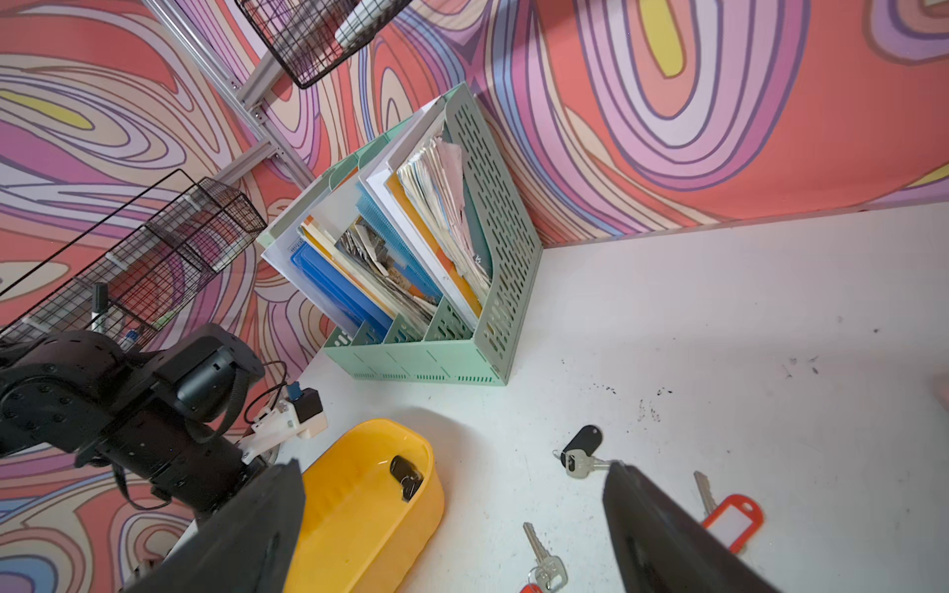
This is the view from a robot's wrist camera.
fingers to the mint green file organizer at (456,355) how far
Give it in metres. approx 0.333m
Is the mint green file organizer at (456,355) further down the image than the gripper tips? No.
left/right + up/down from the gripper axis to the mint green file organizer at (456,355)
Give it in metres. Move 0.006m left and 0.166m down.
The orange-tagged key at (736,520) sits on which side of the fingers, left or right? Right, that's it.
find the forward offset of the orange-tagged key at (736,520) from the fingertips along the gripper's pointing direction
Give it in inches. 3.5in or so.
